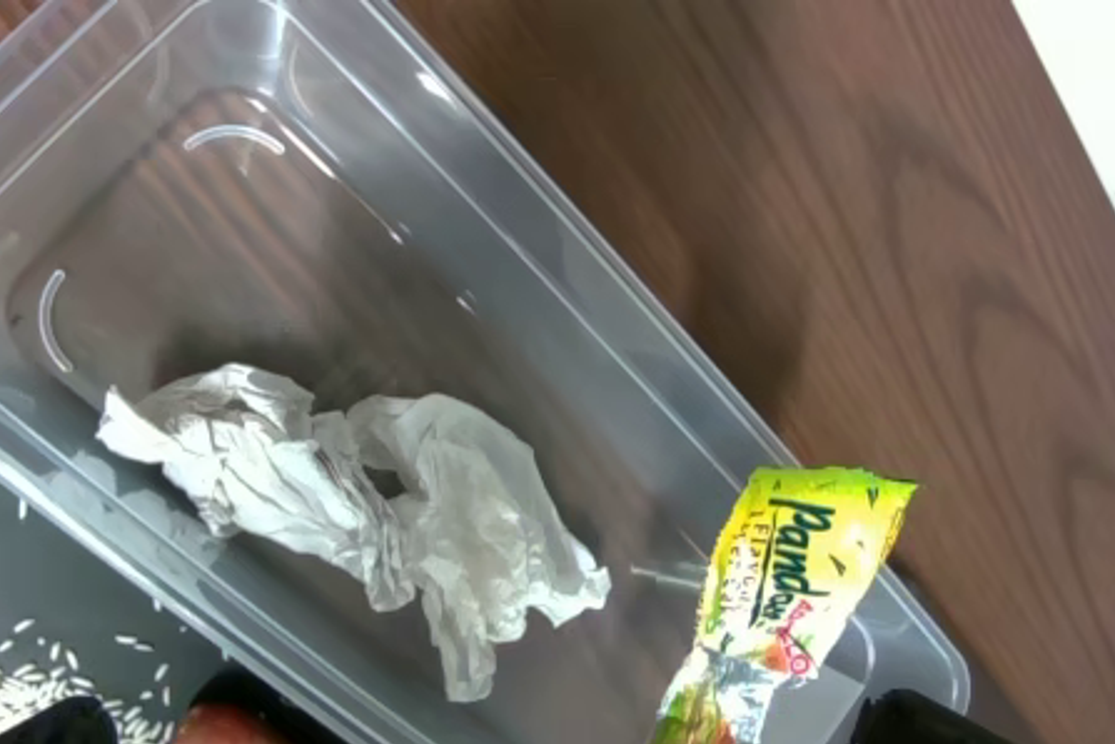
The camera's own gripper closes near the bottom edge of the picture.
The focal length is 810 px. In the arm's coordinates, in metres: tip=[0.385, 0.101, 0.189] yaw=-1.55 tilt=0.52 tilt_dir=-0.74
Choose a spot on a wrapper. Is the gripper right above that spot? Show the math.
Wrapper: at (816, 515)
Going straight down, the gripper lands at: (284, 515)
Gap right in the image: about 0.138 m
Gap up in the image: about 0.004 m
Image right, in the arm's axes = (cos(yaw), sin(yaw)) = (cos(-1.55), sin(-1.55)) = (0.021, -1.000)
Image up, in the arm's axes = (-sin(yaw), cos(yaw)) = (1.000, 0.021)
Move = gap right * image right + gap up * image up = 0.138 * (0.021, -1.000) + 0.004 * (1.000, 0.021) = (0.007, -0.138) m
Target = tip + move = (0.385, 0.101) + (0.007, -0.138) = (0.392, -0.037) m
Length of the move = sqrt(0.007^2 + (-0.138)^2) = 0.138 m
Lined up (within 0.02 m)? 0.138 >= 0.02, so no
